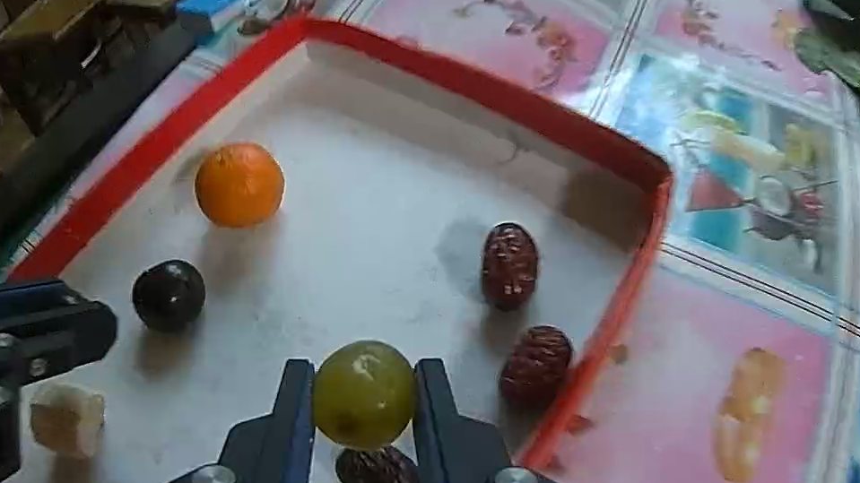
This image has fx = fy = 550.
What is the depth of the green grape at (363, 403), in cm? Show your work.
True span ≈ 2.3 cm
Edges: (363, 340), (363, 449)
Span in pixels = 449 - 340 = 109 px
Depth = focal length × true span / span in pixels = 550 × 2.3 / 109 = 11.6 cm
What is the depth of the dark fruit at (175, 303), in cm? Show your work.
True span ≈ 2.6 cm
Edges: (151, 267), (189, 324)
Span in pixels = √((189 - 151)² + (324 - 267)²) = 69 px
Depth = focal length × true span / span in pixels = 550 × 2.6 / 69 = 20.7 cm
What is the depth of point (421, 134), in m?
0.251
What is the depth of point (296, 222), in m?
0.232
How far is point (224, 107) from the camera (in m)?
0.265
